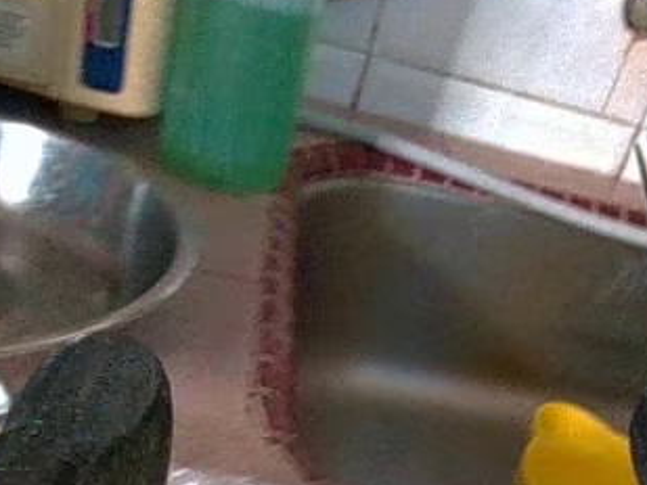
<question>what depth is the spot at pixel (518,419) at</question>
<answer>510 millimeters</answer>
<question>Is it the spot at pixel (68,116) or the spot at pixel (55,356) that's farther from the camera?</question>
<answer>the spot at pixel (68,116)</answer>
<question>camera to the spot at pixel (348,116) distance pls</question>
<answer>537 millimeters</answer>
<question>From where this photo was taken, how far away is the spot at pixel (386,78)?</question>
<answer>549 millimeters</answer>
